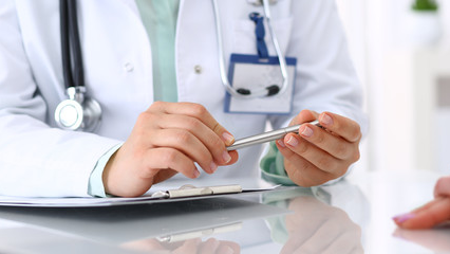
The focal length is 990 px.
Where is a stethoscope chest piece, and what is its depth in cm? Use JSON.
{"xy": [78, 112], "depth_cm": 130.1}
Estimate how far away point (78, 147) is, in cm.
114.0
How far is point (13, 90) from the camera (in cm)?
131.4
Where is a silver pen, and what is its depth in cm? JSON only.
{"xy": [266, 137], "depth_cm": 104.8}
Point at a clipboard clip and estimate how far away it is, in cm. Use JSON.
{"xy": [197, 192], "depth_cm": 99.1}
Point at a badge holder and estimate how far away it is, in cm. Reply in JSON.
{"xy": [260, 79], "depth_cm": 149.7}
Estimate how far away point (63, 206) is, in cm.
102.2
